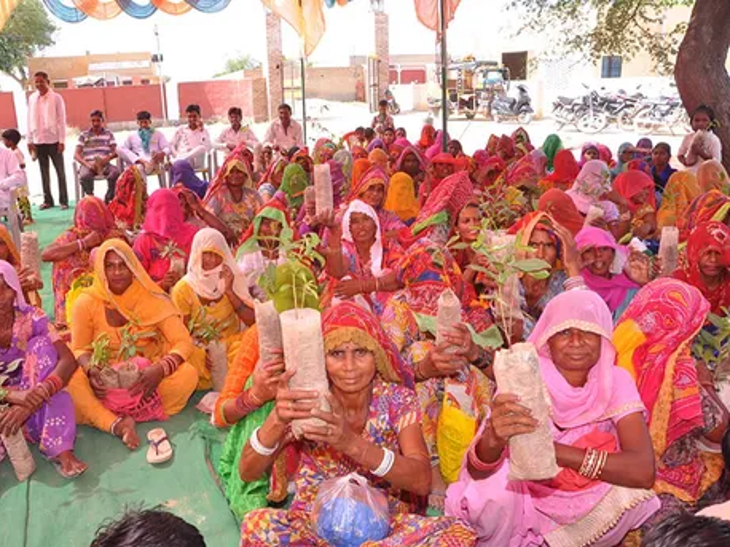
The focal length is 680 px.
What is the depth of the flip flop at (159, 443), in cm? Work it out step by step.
Opposite edges: (159, 427), (159, 464)
Physical size ≈ 19.9 cm
Size in the image = 464 - 427 = 37 px
Depth = focal length · physical size / size in the image = 680 · 19.9 / 37 = 365.7 cm
